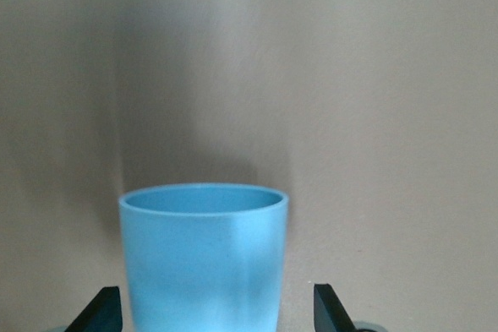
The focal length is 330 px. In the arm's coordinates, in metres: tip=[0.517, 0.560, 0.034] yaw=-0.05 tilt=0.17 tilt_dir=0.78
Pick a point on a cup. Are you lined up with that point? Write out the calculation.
Cup: at (205, 242)
Going straight down, the gripper lands at: (218, 290)
Offset right in the picture: about -0.006 m
Offset up in the picture: about 0.030 m
Picture right, in the arm's axes = (cos(yaw), sin(yaw)) = (cos(-0.05), sin(-0.05)) = (0.999, -0.050)
Picture up, in the arm's axes = (-sin(yaw), cos(yaw)) = (0.050, 0.999)
Move = offset right * picture right + offset up * picture up = -0.006 * (0.999, -0.050) + 0.030 * (0.050, 0.999) = (-0.004, 0.030) m
New position = tip + move = (0.517, 0.560) + (-0.004, 0.030) = (0.513, 0.590) m
Distance to move = sqrt((-0.004)^2 + 0.030^2) = 0.030 m
Lined up (within 0.02 m)? 0.030 >= 0.02, so no
